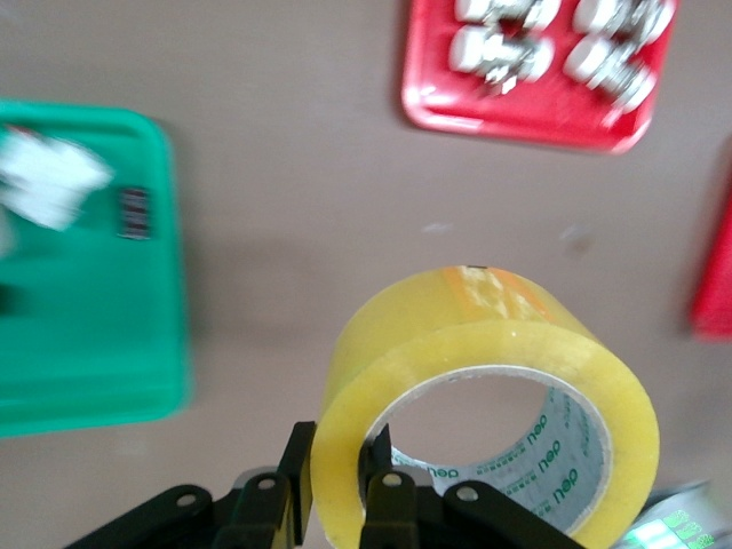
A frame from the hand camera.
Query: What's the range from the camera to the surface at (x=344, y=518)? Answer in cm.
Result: 14.4 centimeters, roughly.
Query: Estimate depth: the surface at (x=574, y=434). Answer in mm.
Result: The surface at (x=574, y=434) sits about 164 millimeters away.
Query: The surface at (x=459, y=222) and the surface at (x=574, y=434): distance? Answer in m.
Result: I'd say 0.429 meters.
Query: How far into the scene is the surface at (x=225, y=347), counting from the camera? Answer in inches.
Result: 20.9 inches or so.
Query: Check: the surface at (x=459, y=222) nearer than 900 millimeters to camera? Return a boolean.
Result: True
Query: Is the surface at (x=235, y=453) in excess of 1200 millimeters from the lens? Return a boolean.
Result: False
